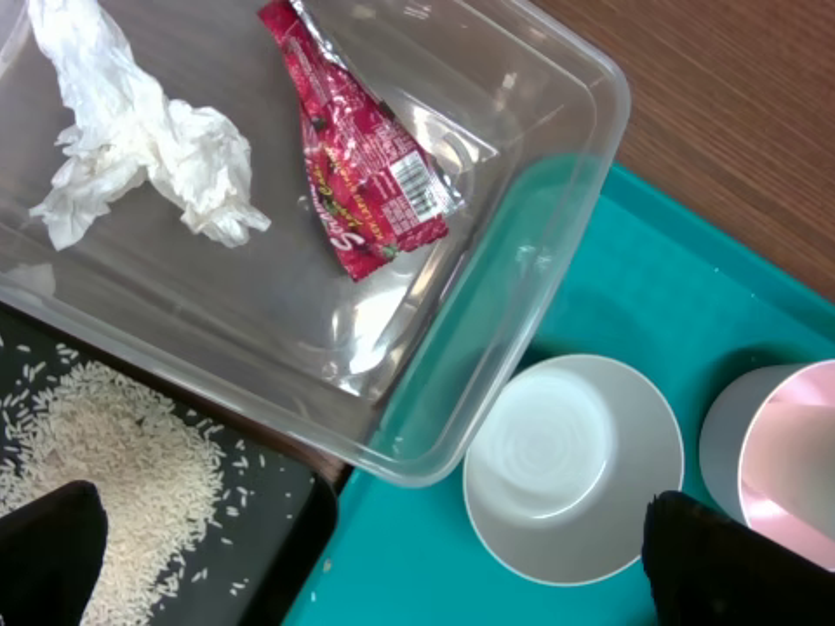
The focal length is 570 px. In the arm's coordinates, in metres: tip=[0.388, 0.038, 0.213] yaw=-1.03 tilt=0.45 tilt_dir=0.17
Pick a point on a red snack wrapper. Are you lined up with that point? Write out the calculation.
Red snack wrapper: at (362, 166)
Going straight down, the gripper lands at: (306, 360)
Offset right in the picture ≈ 0.026 m
Offset up in the picture ≈ 0.100 m
Picture right, in the arm's axes = (cos(yaw), sin(yaw)) = (cos(-1.03), sin(-1.03)) = (0.515, -0.857)
Picture up, in the arm's axes = (-sin(yaw), cos(yaw)) = (0.857, 0.515)
Move = offset right × picture right + offset up × picture up = 0.026 × (0.515, -0.857) + 0.100 × (0.857, 0.515) = (0.099, 0.029) m
Target = tip + move = (0.388, 0.038) + (0.099, 0.029) = (0.487, 0.067) m
Length of the move = √(0.099² + 0.029²) = 0.103 m
Lined up (within 0.02 m)? 0.103 ≥ 0.02, so no
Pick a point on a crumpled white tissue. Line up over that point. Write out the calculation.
Crumpled white tissue: at (141, 146)
Going straight down, the gripper lands at: (306, 360)
Offset right in the picture ≈ -0.073 m
Offset up in the picture ≈ 0.098 m
Picture right, in the arm's axes = (cos(yaw), sin(yaw)) = (cos(-1.03), sin(-1.03)) = (0.515, -0.857)
Picture up, in the arm's axes = (-sin(yaw), cos(yaw)) = (0.857, 0.515)
Move = offset right × picture right + offset up × picture up = -0.073 × (0.515, -0.857) + 0.098 × (0.857, 0.515) = (0.046, 0.113) m
Target = tip + move = (0.388, 0.038) + (0.046, 0.113) = (0.434, 0.151) m
Length of the move = √(0.046² + 0.113²) = 0.122 m
Lined up to begin with (within 0.02 m)? 0.122 ≥ 0.02, so no
